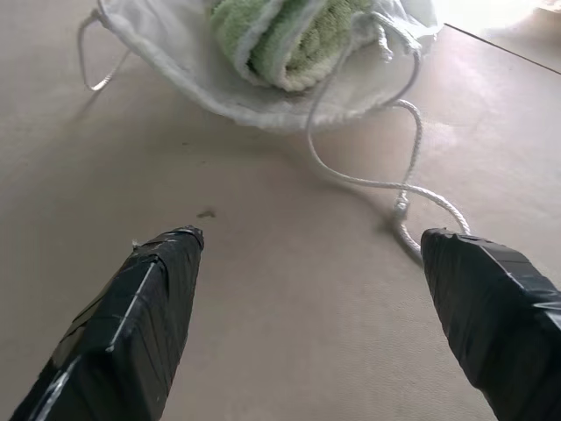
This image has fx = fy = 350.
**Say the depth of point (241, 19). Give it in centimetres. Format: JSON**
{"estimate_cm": 17}

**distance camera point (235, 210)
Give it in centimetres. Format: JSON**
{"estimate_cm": 16}

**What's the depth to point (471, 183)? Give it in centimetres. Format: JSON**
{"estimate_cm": 16}

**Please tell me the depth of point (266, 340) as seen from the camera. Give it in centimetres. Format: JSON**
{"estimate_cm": 12}

